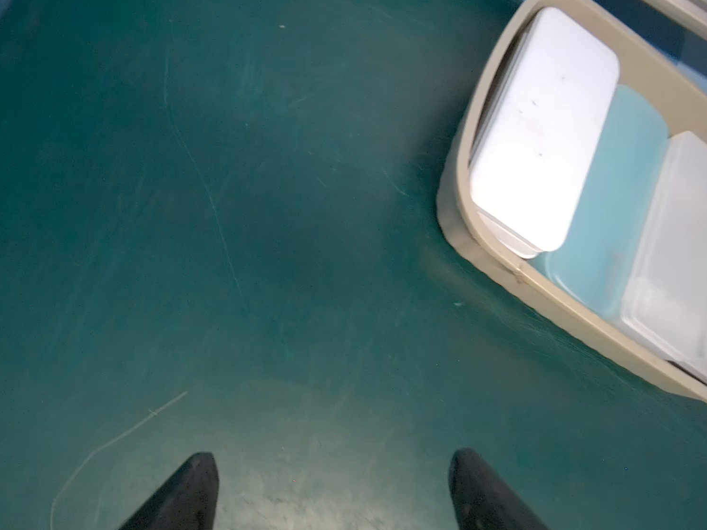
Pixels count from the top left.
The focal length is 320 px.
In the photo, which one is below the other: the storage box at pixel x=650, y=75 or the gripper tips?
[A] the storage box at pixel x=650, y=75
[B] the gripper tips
B
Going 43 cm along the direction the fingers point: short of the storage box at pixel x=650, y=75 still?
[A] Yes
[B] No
B
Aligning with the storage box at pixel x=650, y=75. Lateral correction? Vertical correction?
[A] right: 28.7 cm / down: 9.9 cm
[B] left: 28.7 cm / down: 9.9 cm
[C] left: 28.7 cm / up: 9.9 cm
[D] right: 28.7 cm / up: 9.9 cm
D
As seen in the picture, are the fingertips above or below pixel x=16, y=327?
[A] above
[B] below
B
